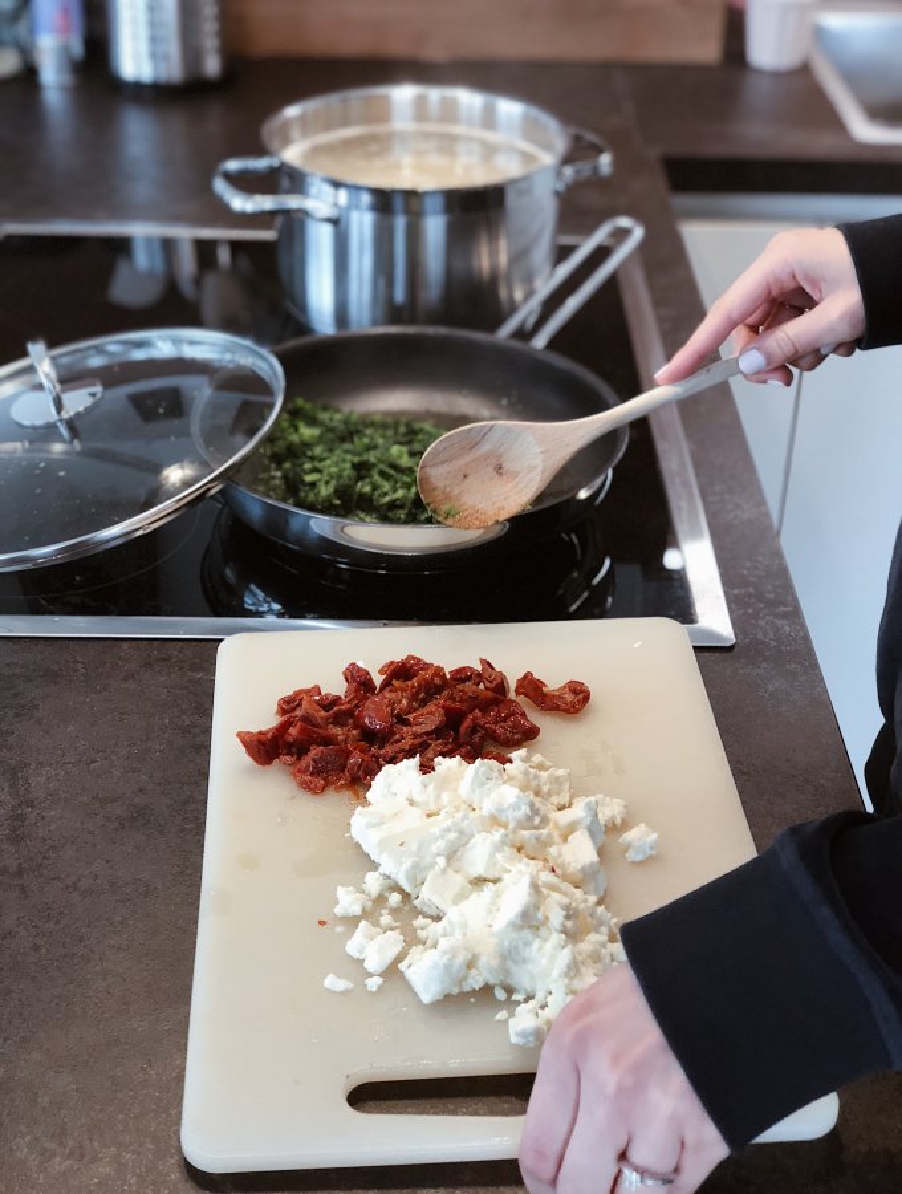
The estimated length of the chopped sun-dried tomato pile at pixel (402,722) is 17.9 centimetres.
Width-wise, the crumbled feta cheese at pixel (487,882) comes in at 12.5 centimetres.
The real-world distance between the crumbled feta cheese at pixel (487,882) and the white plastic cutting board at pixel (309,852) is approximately 9.5 centimetres.
